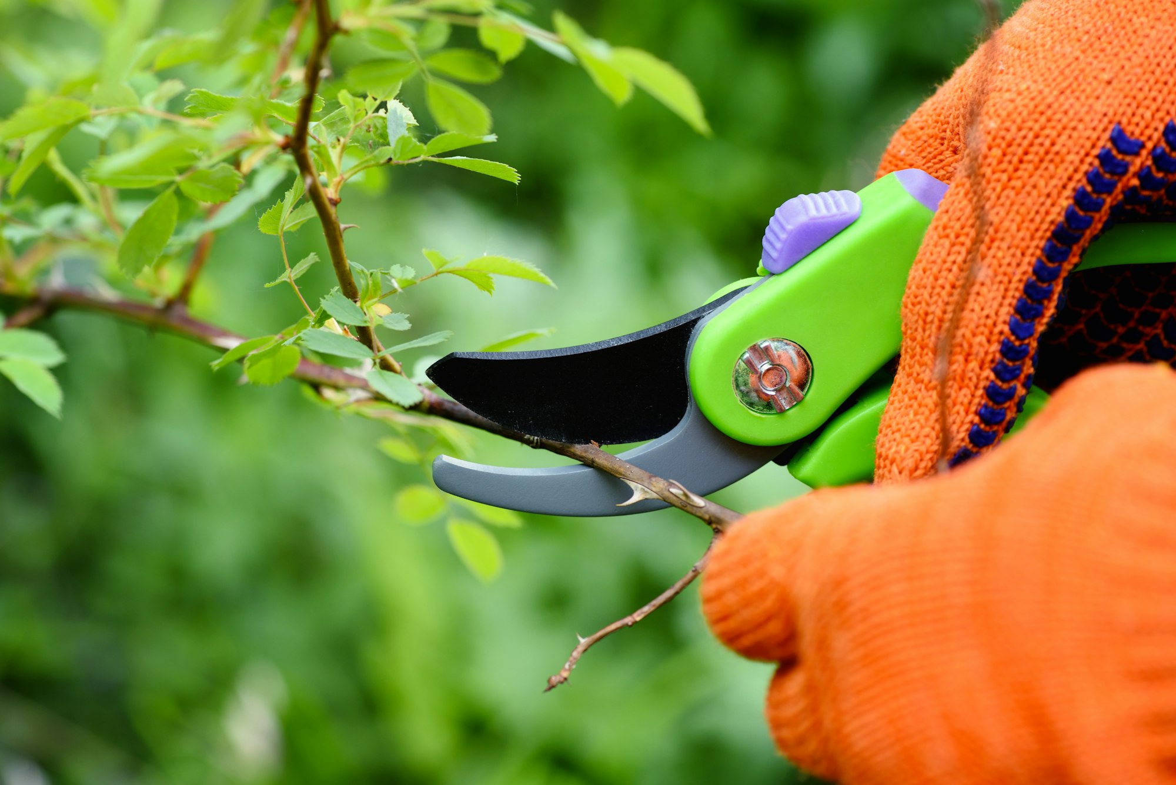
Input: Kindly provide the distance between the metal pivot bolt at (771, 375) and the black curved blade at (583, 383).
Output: About 0.034m.
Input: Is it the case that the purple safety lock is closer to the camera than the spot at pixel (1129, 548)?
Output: No.
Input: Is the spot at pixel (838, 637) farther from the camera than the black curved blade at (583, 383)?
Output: No.
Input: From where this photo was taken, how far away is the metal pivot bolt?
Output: About 0.241m.
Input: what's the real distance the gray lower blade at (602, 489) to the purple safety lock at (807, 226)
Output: About 0.060m.
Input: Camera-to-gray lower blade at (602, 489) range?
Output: About 0.247m.
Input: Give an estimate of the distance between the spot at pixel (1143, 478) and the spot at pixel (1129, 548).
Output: About 0.010m.
